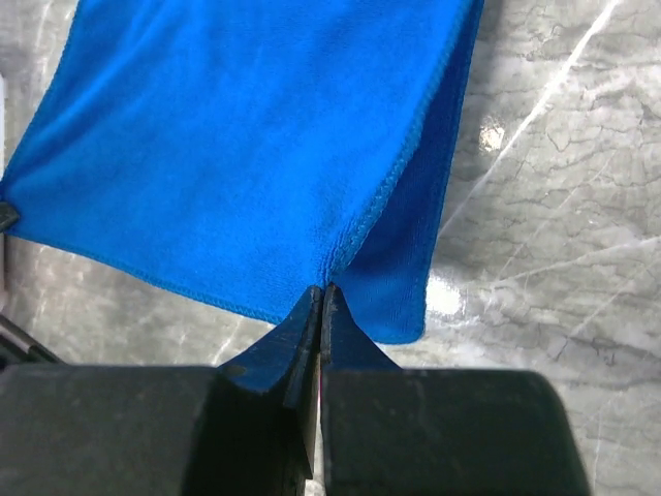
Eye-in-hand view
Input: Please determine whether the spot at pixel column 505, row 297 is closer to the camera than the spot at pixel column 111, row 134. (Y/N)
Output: Y.
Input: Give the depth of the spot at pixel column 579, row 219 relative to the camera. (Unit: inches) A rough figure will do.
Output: 7 inches.
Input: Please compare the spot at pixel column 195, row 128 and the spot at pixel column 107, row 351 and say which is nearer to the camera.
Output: The spot at pixel column 195, row 128.
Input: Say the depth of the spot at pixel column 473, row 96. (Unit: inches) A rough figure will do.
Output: 8 inches.
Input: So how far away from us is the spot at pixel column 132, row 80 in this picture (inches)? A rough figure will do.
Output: 11 inches.
